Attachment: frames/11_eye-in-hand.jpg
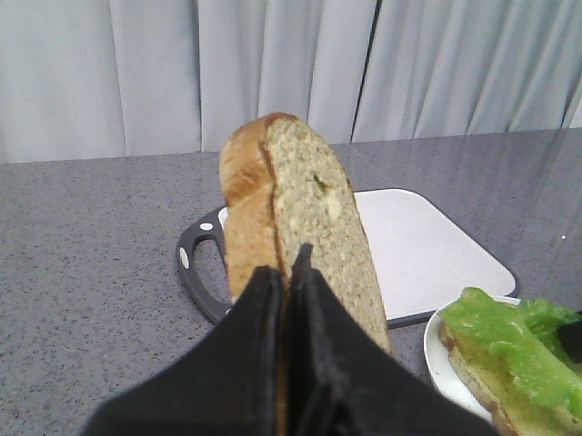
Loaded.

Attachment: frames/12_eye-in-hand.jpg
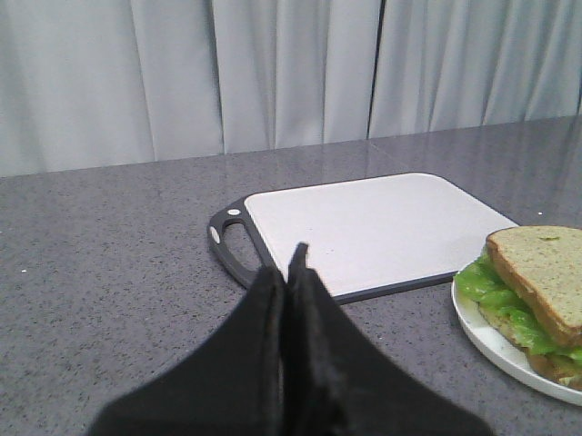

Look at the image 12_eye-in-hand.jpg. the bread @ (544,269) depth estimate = 362 mm
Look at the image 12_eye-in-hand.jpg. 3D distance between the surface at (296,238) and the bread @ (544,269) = 247 mm
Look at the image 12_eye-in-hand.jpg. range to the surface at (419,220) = 551 mm
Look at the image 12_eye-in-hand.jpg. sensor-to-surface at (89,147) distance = 700 mm
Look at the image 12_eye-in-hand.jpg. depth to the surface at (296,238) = 508 mm
